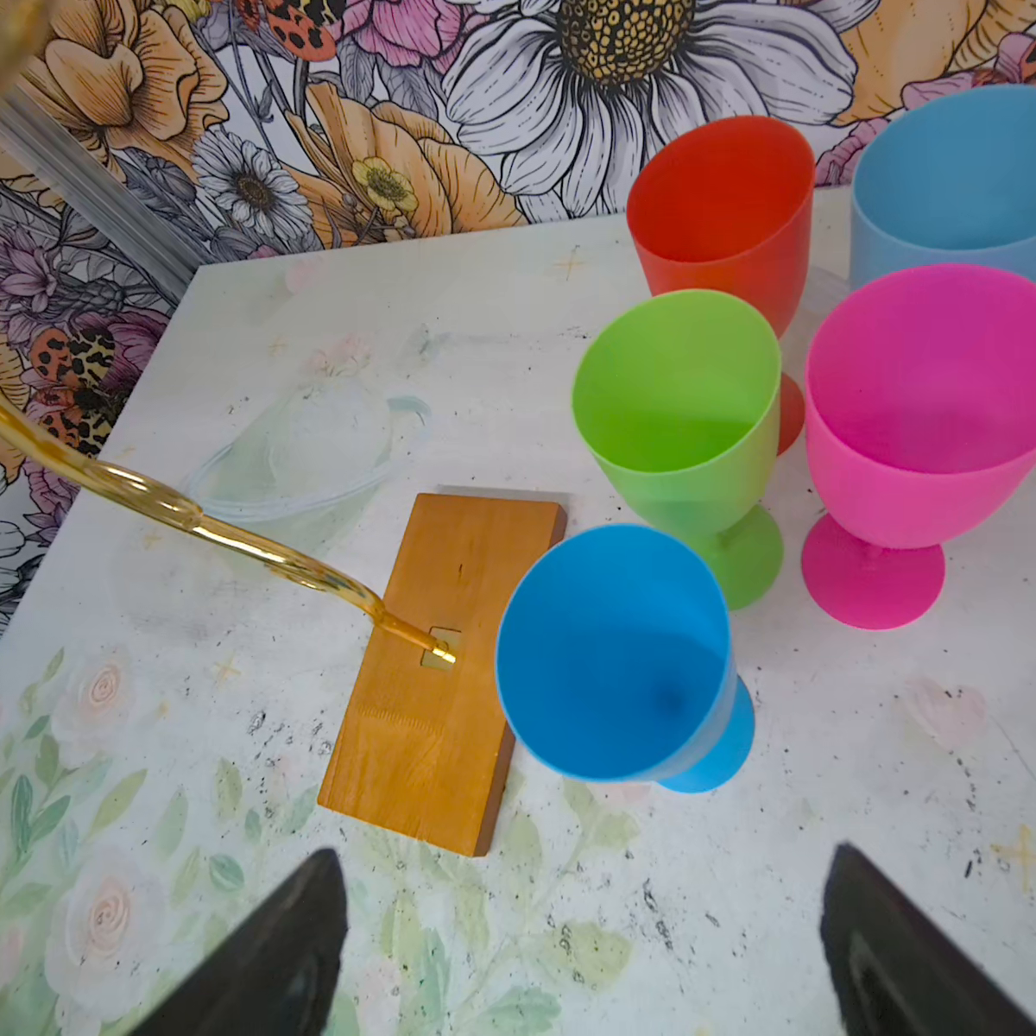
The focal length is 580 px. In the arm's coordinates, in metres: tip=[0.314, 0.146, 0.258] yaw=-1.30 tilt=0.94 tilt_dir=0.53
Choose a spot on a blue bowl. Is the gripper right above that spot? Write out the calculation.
Blue bowl: pixel (982, 178)
Where the gripper would land: (731, 844)
Gap right in the image ~ 0.149 m
Gap up in the image ~ 0.248 m
Image right, in the arm's axes = (cos(yaw), sin(yaw)) = (cos(-1.30), sin(-1.30)) = (0.267, -0.964)
Image up, in the arm's axes = (-sin(yaw), cos(yaw)) = (0.964, 0.267)
Move = gap right * image right + gap up * image up = 0.149 * (0.267, -0.964) + 0.248 * (0.964, 0.267) = (0.279, -0.077) m
Target = tip + move = (0.314, 0.146) + (0.279, -0.077) = (0.593, 0.069) m
Distance to move = sqrt(0.279**2 + (-0.077)**2) = 0.289 m
Lined up (within 0.02 m)? 0.289 >= 0.02, so no
